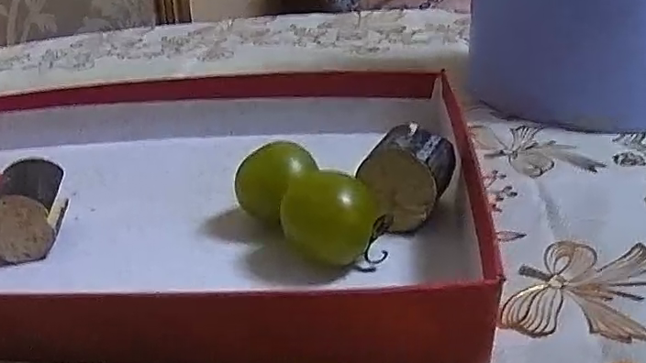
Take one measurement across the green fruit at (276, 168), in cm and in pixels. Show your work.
Actual size ≈ 3.4 cm
Edges: (246, 212), (295, 143)
Size in the image = √((295 − 246)² + (212 − 143)²) = 85 px
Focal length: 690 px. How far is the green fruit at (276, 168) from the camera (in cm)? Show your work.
Depth = focal length × actual size / size in the image = 690 × 3.4 / 85 = 27.6 cm
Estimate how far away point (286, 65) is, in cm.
48.7
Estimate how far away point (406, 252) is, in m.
0.260
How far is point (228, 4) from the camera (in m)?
1.193
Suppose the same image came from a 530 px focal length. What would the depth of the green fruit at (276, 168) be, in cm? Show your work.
Depth = focal length × actual size / size in the image = 530 × 3.4 / 85 = 21.2 cm
